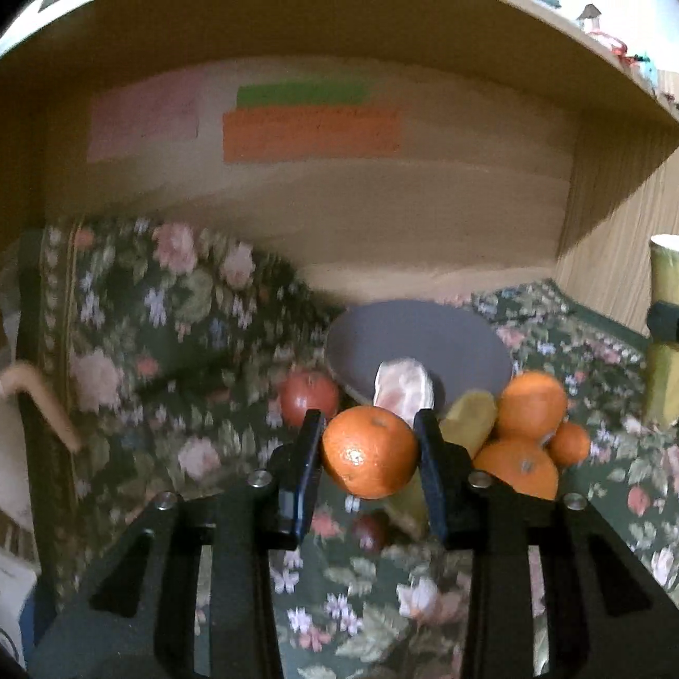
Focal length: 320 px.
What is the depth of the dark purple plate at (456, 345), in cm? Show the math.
Physical size ~ 19.0 cm
Opposite edges: (326, 342), (511, 368)
Size in the image = sqrt((511 - 326)**2 + (368 - 342)**2) = 187 px
Distance = focal length * physical size / size in the image = 320 * 19.0 / 187 = 32.5 cm
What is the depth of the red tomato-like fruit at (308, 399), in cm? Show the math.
Physical size ~ 4.6 cm
Opposite edges: (279, 399), (339, 399)
Size in the image = 339 - 279 = 60 px
Distance = focal length * physical size / size in the image = 320 * 4.6 / 60 = 24.5 cm
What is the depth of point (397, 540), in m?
0.171
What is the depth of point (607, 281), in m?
0.391
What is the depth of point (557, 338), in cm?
38.1
